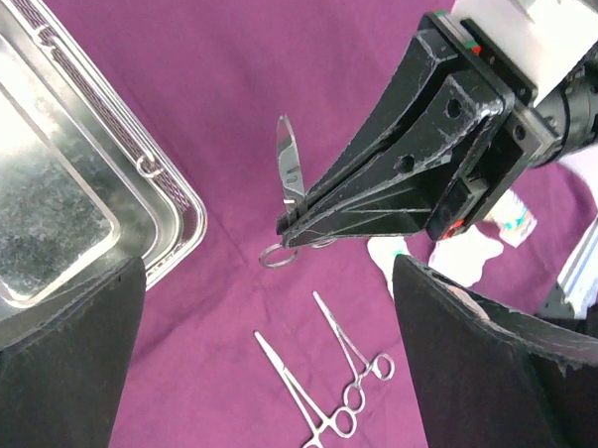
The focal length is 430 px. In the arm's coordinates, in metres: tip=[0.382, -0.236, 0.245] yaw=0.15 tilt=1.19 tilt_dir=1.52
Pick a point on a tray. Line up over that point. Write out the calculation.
Tray: at (19, 186)
Where the gripper would land: (144, 301)
Offset right in the image ~ -0.098 m
Offset up in the image ~ 0.081 m
Image right, in the arm's axes = (cos(yaw), sin(yaw)) = (cos(0.15), sin(0.15)) = (0.989, 0.149)
Image up, in the arm's axes = (-sin(yaw), cos(yaw)) = (-0.149, 0.989)
Move = offset right * image right + offset up * image up = -0.098 * (0.989, 0.149) + 0.081 * (-0.149, 0.989) = (-0.109, 0.066) m
Goal = tip + move = (0.382, -0.236) + (-0.109, 0.066) = (0.273, -0.170) m
Distance to move = sqrt((-0.109)**2 + 0.066**2) = 0.127 m
Already lined up (within 0.02 m)? 0.127 >= 0.02, so no
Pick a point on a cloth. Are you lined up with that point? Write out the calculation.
Cloth: at (223, 52)
Where the gripper would land: (144, 301)
Offset right in the image ~ 0.059 m
Offset up in the image ~ 0.246 m
Image right, in the arm's axes = (cos(yaw), sin(yaw)) = (cos(0.15), sin(0.15)) = (0.989, 0.149)
Image up, in the arm's axes = (-sin(yaw), cos(yaw)) = (-0.149, 0.989)
Move = offset right * image right + offset up * image up = 0.059 * (0.989, 0.149) + 0.246 * (-0.149, 0.989) = (0.022, 0.252) m
Goal = tip + move = (0.382, -0.236) + (0.022, 0.252) = (0.404, 0.016) m
Distance to move = sqrt(0.022**2 + 0.252**2) = 0.253 m
Lined up (within 0.02 m)? 0.253 >= 0.02, so no
